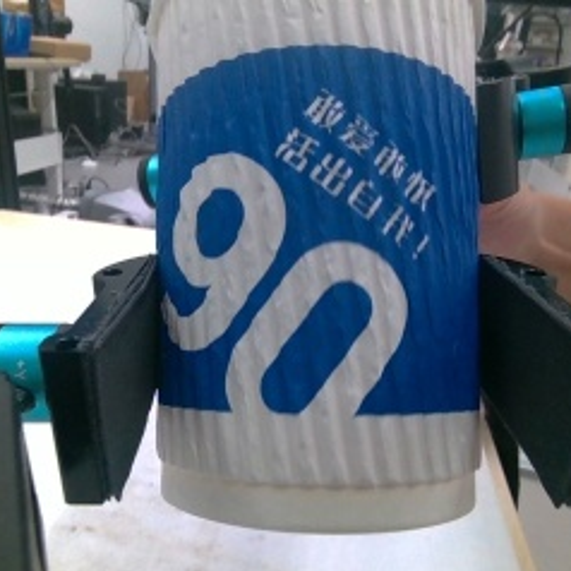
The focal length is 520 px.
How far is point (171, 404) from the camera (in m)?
0.09
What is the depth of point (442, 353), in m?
0.08
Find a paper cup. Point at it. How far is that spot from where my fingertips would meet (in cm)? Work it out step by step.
Where the fingertips would meet: at (315, 322), depth ≈ 11.4 cm
Paper cup: at (317, 394), depth ≈ 7.8 cm
Ahead = object depth − fingertip depth = 7.8 − 11.4 = -3.6 cm
Right of the fingertips ≈ -0.3 cm
Down from the fingertips ≈ 0.8 cm
Total distance = √(ahead² + right² + down²) = √((-3.6)² + (-0.3)² + 0.8²) = 3.7 cm
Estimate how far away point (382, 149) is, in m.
0.08
